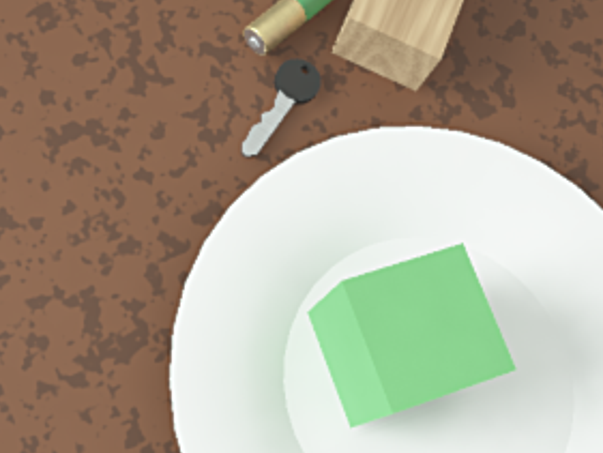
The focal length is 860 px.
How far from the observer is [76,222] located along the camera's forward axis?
340mm

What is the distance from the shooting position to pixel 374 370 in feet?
0.97

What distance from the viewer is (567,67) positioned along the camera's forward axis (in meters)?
0.42

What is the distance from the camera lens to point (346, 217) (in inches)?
14.11

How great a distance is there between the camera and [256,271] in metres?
0.34

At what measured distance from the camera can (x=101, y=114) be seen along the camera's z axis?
357 millimetres

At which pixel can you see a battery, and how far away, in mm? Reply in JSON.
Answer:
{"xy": [295, 9], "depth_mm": 379}

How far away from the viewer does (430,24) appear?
37.5cm

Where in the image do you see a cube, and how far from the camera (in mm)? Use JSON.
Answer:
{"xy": [408, 335], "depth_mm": 301}

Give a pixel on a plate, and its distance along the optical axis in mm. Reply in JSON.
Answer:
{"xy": [518, 436], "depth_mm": 351}
